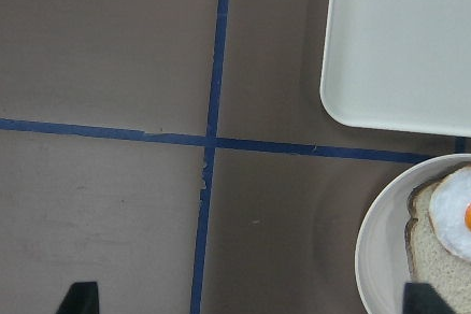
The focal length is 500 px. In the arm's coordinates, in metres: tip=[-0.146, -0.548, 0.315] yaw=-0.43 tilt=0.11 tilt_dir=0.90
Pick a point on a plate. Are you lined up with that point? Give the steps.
Plate: pixel (381, 247)
Going straight down, the gripper lands at: (216, 172)
Offset right in the image ≈ 0.157 m
Offset up in the image ≈ -0.076 m
Image right, in the arm's axes = (cos(yaw), sin(yaw)) = (cos(-0.43), sin(-0.43)) = (0.909, -0.417)
Image up, in the arm's axes = (-sin(yaw), cos(yaw)) = (0.417, 0.909)
Move = offset right · image right + offset up · image up = 0.157 · (0.909, -0.417) + (-0.076) · (0.417, 0.909) = (0.111, -0.135) m
Target = tip + move = (-0.146, -0.548) + (0.111, -0.135) = (-0.035, -0.683) m
Distance to move = √(0.111² + (-0.135)²) = 0.175 m
Lined up (within 0.02 m)? 0.175 ≥ 0.02, so no
